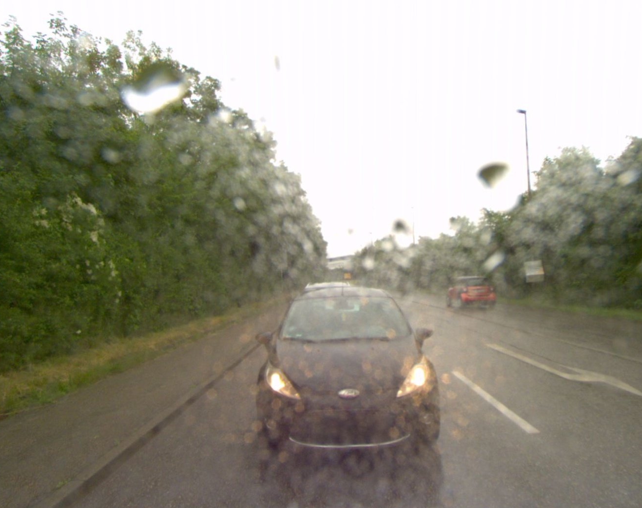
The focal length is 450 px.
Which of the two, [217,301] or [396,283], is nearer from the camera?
[217,301]

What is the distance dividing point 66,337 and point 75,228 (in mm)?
2636

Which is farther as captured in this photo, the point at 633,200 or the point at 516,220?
the point at 516,220

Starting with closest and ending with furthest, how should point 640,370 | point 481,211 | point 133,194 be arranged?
point 640,370, point 133,194, point 481,211

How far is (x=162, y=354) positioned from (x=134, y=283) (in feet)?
6.85

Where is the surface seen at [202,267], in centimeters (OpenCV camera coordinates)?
(-466, 59, 1791)

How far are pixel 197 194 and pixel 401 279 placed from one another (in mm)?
46571

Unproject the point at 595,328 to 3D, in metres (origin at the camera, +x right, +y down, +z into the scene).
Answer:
(8.01, 2.19, 12.61)

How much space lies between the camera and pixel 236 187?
21.8m

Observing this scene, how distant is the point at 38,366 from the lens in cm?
799

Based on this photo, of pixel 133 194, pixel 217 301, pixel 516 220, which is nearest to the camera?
pixel 133 194

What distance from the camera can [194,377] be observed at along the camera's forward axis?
7926mm

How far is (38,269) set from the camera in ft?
26.2

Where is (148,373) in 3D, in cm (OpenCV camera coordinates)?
(-334, 235, 868)

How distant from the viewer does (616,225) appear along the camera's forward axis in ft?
55.7

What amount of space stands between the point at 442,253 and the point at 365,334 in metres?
45.1

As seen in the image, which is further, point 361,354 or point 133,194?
point 133,194

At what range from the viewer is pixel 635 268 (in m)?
15.7

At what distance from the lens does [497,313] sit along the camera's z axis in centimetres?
1872

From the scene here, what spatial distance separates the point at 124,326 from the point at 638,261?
1730cm

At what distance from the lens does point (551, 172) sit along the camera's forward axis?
906 inches

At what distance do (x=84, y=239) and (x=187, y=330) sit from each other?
5.77m

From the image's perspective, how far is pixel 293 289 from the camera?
48.3 m
